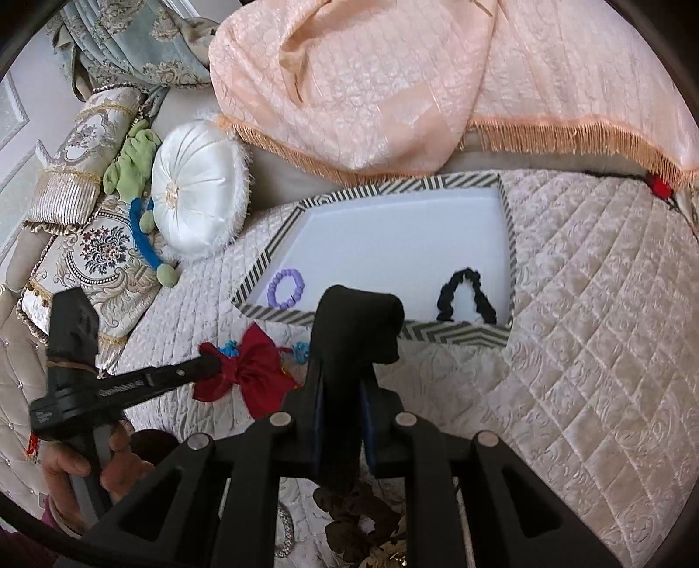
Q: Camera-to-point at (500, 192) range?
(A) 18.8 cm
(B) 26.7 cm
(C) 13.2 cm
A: B
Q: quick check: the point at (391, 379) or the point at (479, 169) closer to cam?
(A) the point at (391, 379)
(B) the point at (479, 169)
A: A
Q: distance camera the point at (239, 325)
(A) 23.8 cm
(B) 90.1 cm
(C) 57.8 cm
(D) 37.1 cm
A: D
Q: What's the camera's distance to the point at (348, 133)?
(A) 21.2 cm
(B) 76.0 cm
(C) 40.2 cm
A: C
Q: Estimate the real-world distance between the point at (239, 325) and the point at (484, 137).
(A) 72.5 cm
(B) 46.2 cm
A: B
